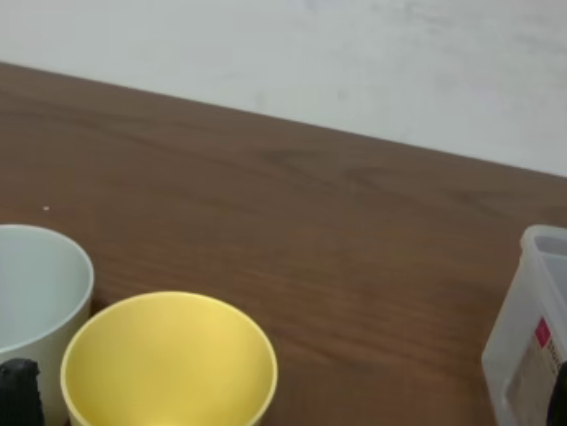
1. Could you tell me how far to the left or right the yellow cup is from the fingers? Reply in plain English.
From here, 52 mm left.
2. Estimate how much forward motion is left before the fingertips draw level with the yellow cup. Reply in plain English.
The yellow cup: 110 mm.
